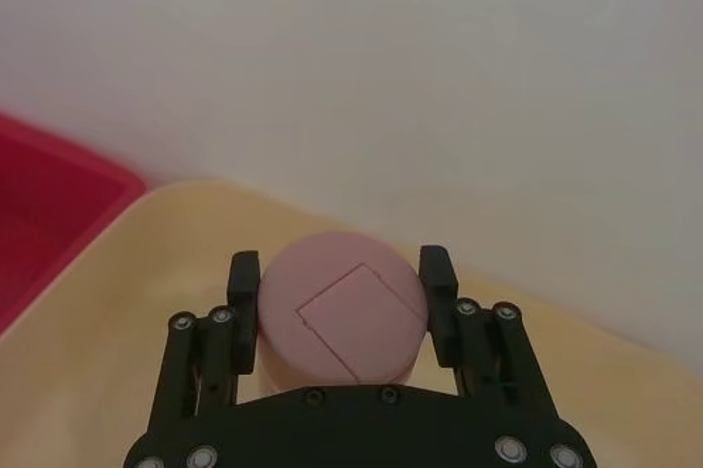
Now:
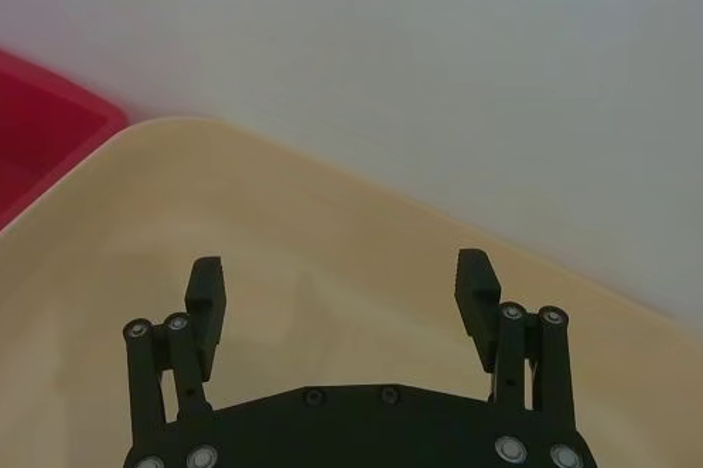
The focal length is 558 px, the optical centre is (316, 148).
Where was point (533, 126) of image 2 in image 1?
[519, 178]
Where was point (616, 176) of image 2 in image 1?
[598, 221]
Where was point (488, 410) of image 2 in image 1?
on the gripper
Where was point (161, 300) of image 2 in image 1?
hidden
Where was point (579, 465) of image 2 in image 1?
on the gripper
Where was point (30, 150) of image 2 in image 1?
[57, 216]
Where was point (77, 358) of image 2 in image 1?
[105, 412]
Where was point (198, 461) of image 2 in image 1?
on the gripper
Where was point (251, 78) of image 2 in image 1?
[257, 142]
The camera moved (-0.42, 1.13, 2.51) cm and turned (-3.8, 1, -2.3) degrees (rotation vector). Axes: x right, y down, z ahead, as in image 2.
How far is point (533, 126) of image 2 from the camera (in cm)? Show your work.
Same point in image 1: (519, 178)
Lens distortion: small
Corrected for the turn = (519, 178) rotated by (3.8, -1, 2.3) degrees = (507, 149)
Disparity in x = 507 − 533 = -26 px
Pixels from centre = 507 − 316 = 191 px
Depth = (focal length × move right − pixels from centre × move ahead) / disparity = (558 × (-0.42) − 191 × 2.51) / (-26) = (-234.36 − 479.41) / (-26) = -713.77 / (-26) = 27.5 cm
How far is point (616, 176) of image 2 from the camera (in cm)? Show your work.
Same point in image 1: (598, 221)
Lens distortion: small
Corrected for the turn = (598, 221) rotated by (3.8, -1, 2.3) degrees = (582, 194)
Disparity in x = 582 − 616 = -34 px
Pixels from centre = 582 − 316 = 266 px
Depth = (focal length × move right − pixels from centre × move ahead) / disparity = (558 × (-0.42) − 266 × 2.51) / (-34) = (-234.36 − 667.66) / (-34) = -902.02 / (-34) = 26.5 cm
